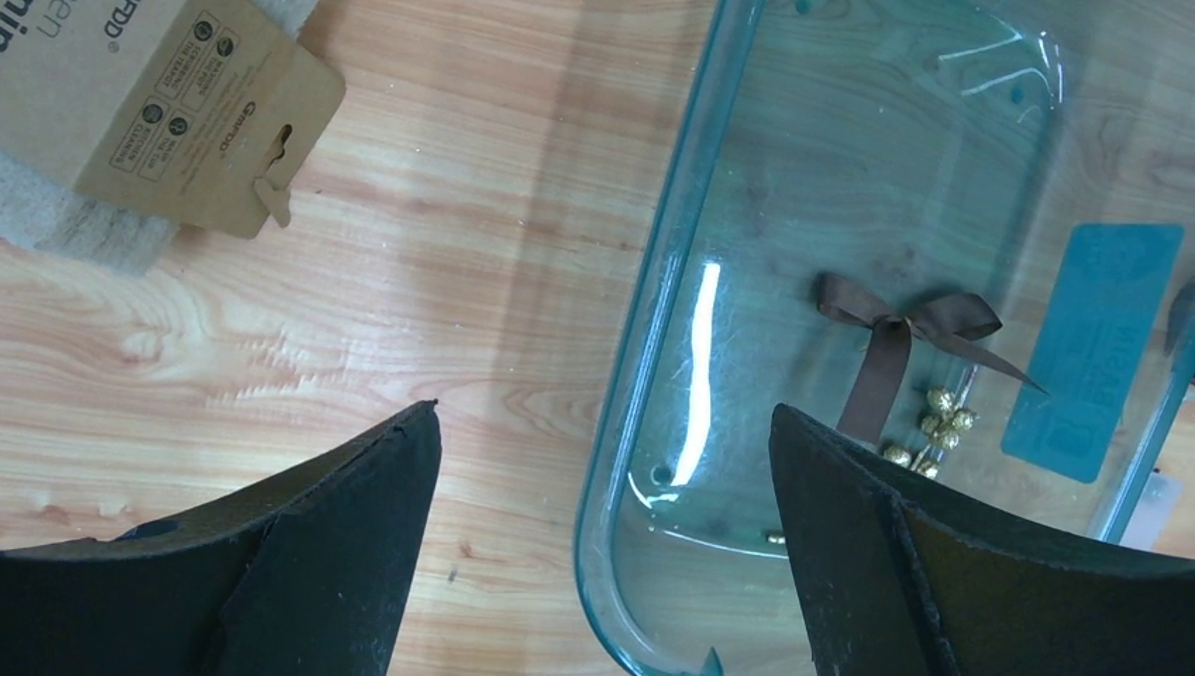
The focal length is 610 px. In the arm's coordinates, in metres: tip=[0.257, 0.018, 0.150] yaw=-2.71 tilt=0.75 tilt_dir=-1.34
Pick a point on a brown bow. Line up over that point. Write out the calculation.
Brown bow: pixel (951, 320)
Spot straight below the gripper: (546, 332)
Error right in the image ≈ 0.207 m
Error up in the image ≈ 0.006 m
Image right, in the arm's axes = (cos(yaw), sin(yaw)) = (cos(-2.71), sin(-2.71)) = (-0.908, -0.418)
Image up, in the arm's axes = (-sin(yaw), cos(yaw)) = (0.418, -0.908)
Move = error right · image right + error up · image up = 0.207 · (-0.908, -0.418) + 0.006 · (0.418, -0.908) = (-0.185, -0.092) m
Target = tip + move = (0.257, 0.018) + (-0.185, -0.092) = (0.072, -0.074) m
Length of the move = √((-0.185)² + (-0.092)²) = 0.207 m
Lined up already (within 0.02 m)? 0.207 ≥ 0.02, so no
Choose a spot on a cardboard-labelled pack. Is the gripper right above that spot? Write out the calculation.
Cardboard-labelled pack: pixel (168, 102)
Spot straight below the gripper: (546, 332)
Error right in the image ≈ -0.121 m
Error up in the image ≈ 0.082 m
Image right, in the arm's axes = (cos(yaw), sin(yaw)) = (cos(-2.71), sin(-2.71)) = (-0.908, -0.418)
Image up, in the arm's axes = (-sin(yaw), cos(yaw)) = (0.418, -0.908)
Move = error right · image right + error up · image up = -0.121 · (-0.908, -0.418) + 0.082 · (0.418, -0.908) = (0.144, -0.024) m
Target = tip + move = (0.257, 0.018) + (0.144, -0.024) = (0.401, -0.006) m
Length of the move = √(0.144² + (-0.024)²) = 0.146 m
Lined up (within 0.02 m)? 0.146 ≥ 0.02, so no
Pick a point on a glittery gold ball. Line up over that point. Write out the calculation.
Glittery gold ball: pixel (939, 397)
Spot straight below the gripper: (546, 332)
Error right in the image ≈ 0.206 m
Error up in the image ≈ -0.035 m
Image right, in the arm's axes = (cos(yaw), sin(yaw)) = (cos(-2.71), sin(-2.71)) = (-0.908, -0.418)
Image up, in the arm's axes = (-sin(yaw), cos(yaw)) = (0.418, -0.908)
Move = error right · image right + error up · image up = 0.206 · (-0.908, -0.418) + (-0.035) · (0.418, -0.908) = (-0.202, -0.054) m
Target = tip + move = (0.257, 0.018) + (-0.202, -0.054) = (0.055, -0.036) m
Length of the move = √((-0.202)² + (-0.054)²) = 0.209 m
Lined up already (within 0.02 m)? 0.209 ≥ 0.02, so no
